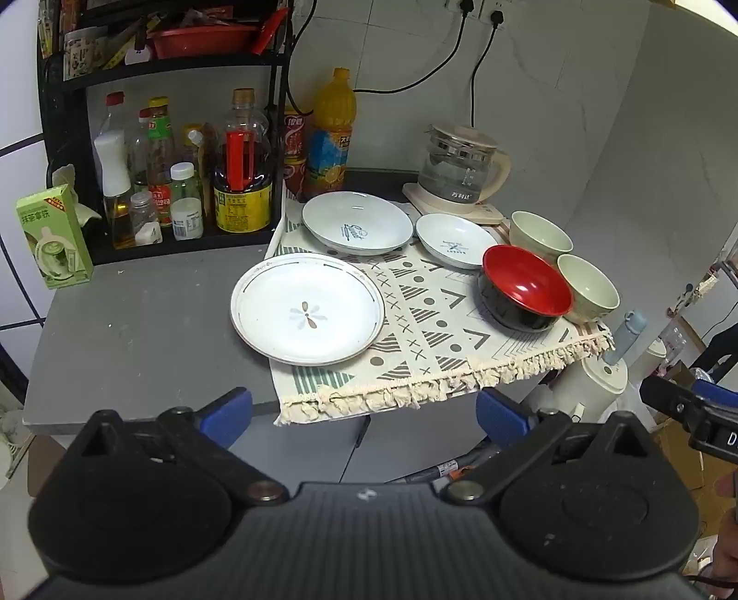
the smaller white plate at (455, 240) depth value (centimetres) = 67
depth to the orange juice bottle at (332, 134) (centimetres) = 59
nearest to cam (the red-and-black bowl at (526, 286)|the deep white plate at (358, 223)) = red-and-black bowl
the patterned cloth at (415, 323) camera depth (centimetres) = 49
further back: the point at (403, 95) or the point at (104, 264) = point at (403, 95)
